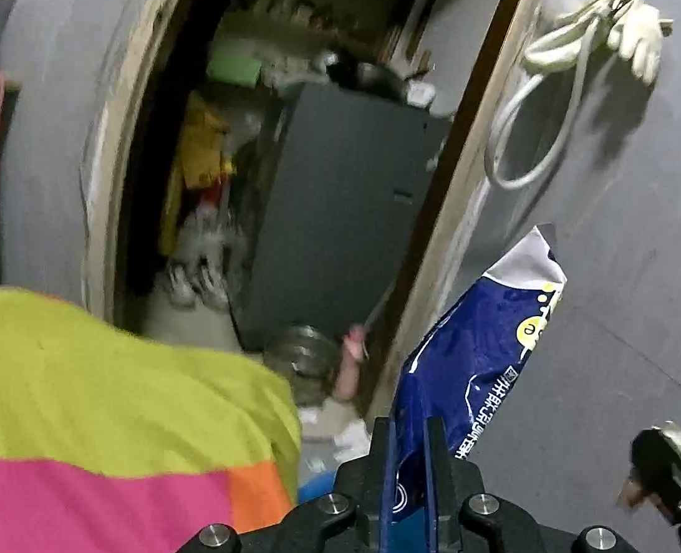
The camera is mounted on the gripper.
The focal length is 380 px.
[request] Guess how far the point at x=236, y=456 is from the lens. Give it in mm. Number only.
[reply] 174
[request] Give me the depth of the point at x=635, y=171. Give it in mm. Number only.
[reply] 494
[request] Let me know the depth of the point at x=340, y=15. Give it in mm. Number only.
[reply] 1600
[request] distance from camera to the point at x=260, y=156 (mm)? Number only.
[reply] 1284
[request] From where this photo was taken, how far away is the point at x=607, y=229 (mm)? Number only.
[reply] 541
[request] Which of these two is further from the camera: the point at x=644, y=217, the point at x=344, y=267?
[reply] point at x=344, y=267
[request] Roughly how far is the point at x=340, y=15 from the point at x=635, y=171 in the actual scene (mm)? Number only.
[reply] 1661
